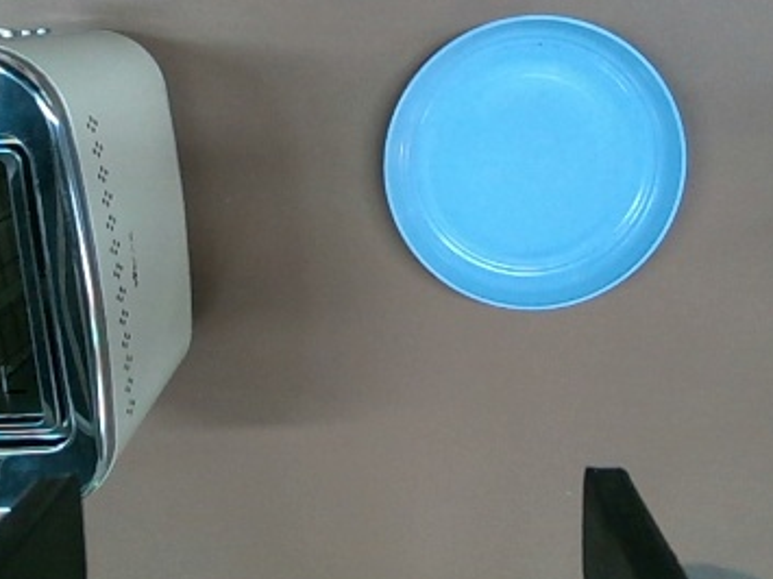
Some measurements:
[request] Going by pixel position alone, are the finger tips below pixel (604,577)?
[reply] No.
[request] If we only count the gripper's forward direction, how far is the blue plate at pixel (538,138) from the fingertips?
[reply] 41.1 cm from the fingertips.
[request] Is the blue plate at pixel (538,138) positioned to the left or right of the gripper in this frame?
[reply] Should be right.
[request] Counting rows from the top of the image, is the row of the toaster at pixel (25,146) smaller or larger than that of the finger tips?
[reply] The row number is smaller for the toaster at pixel (25,146).
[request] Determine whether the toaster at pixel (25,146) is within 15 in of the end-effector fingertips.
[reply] yes
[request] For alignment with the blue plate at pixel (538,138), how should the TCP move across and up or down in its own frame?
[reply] Move the gripper 10.8 cm to the right and 4.7 cm up.
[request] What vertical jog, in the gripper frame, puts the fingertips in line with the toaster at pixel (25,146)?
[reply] The TCP, moving up or down in the gripper's frame to center on the toaster at pixel (25,146), needs to go 5.2 cm up.
